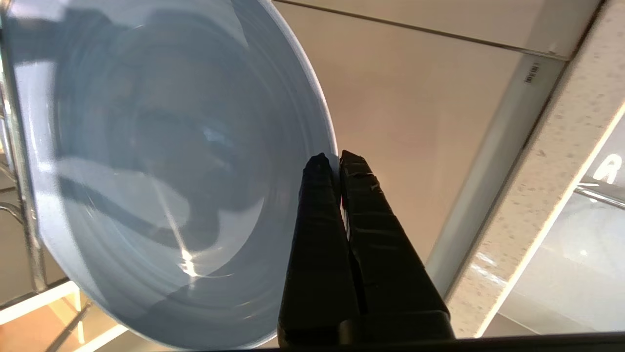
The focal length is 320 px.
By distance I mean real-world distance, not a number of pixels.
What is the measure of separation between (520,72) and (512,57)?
12 mm

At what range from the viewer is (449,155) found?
0.288 m

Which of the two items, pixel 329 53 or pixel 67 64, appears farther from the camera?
pixel 329 53

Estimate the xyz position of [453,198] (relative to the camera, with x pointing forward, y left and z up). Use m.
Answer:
(0.295, -0.132, -0.019)

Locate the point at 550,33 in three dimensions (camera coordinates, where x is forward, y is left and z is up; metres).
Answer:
(0.230, -0.173, 0.104)

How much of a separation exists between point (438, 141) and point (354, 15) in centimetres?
14.3

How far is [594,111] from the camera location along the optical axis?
0.227m

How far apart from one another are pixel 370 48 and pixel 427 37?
0.053 meters

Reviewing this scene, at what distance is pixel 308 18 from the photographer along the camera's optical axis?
0.330 meters

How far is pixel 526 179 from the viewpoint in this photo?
260mm

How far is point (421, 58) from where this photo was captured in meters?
0.280

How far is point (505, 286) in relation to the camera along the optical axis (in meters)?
0.292

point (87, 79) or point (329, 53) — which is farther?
point (329, 53)

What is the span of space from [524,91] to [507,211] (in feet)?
0.331

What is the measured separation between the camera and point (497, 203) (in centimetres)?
27.7

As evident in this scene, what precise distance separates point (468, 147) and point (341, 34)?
0.532 feet

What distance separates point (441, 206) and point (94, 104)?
284 millimetres

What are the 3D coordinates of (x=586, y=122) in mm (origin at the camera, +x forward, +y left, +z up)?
(231, -202, 40)

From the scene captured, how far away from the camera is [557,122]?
0.240 meters

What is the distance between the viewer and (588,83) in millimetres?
225

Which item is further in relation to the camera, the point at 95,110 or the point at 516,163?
the point at 516,163
